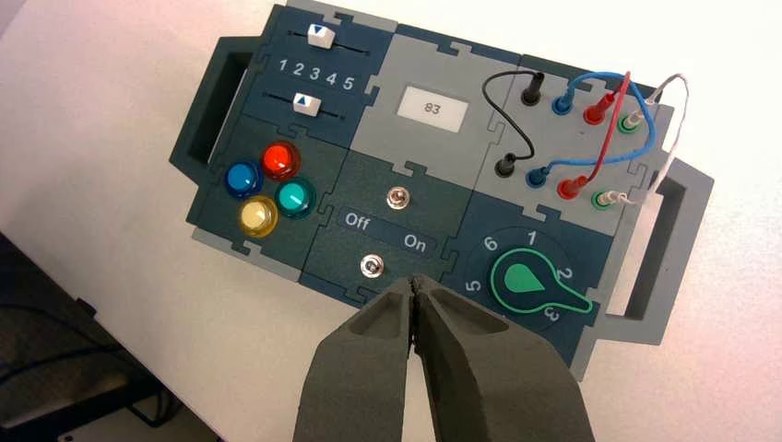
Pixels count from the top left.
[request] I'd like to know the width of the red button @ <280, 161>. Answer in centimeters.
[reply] 3.0 cm
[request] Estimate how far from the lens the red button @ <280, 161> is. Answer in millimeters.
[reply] 304 mm
